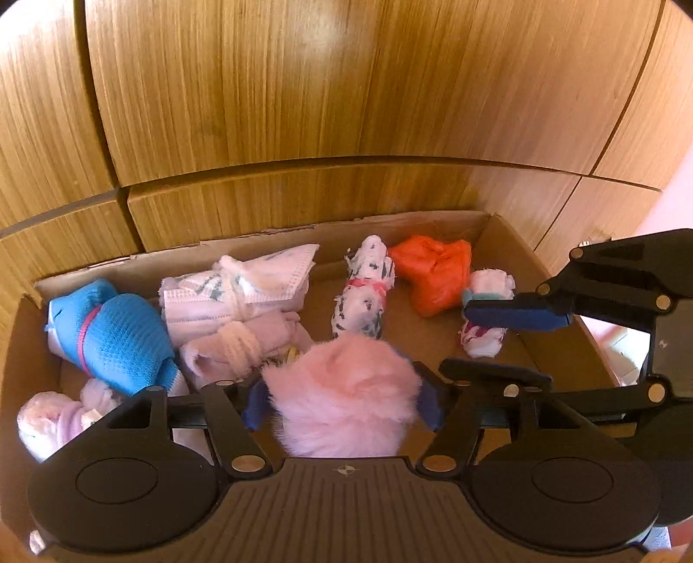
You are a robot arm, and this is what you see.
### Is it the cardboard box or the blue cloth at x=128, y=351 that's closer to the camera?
blue cloth

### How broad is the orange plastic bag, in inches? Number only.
1.7

